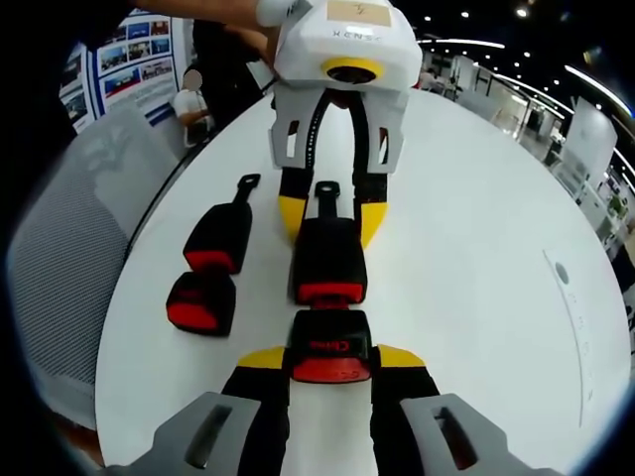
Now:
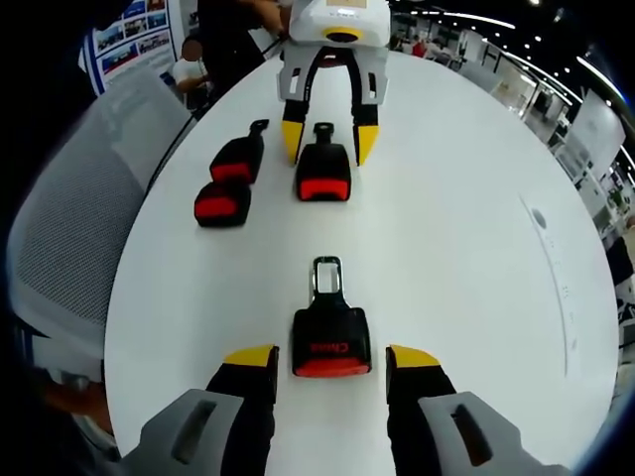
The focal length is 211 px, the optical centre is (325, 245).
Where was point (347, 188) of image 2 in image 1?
[361, 293]
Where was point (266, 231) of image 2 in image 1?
[257, 346]
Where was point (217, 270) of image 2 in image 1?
[202, 386]
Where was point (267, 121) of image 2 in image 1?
[258, 177]
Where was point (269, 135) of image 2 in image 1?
[260, 198]
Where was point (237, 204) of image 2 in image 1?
[217, 318]
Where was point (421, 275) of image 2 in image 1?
[445, 389]
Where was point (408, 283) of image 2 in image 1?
hidden
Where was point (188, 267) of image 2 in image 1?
[169, 373]
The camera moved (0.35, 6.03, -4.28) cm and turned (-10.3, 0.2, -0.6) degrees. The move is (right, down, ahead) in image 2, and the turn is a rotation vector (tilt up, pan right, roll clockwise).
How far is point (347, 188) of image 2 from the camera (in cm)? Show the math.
In image 1: (361, 293)
Lens distortion: small
Without the rotation = (361, 293) rotated by (10.3, -0.2, 0.6) degrees = (359, 255)
Parallax in y = 255 − 188 = 67 px
Pixels from centre = 255 − 245 = 10 px
Depth = (focal length × move down − pixels from centre × move ahead) ÷ parallax = (211 × 6.03 − 10 × (-4.28)) ÷ 67 = (1272.33 − (-42.8)) ÷ 67 = 1315.13 ÷ 67 = 19.6 cm
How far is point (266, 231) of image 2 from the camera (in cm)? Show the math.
In image 1: (257, 346)
Lens distortion: too large to triangulate
Depth by eye ≈ 18.9 cm
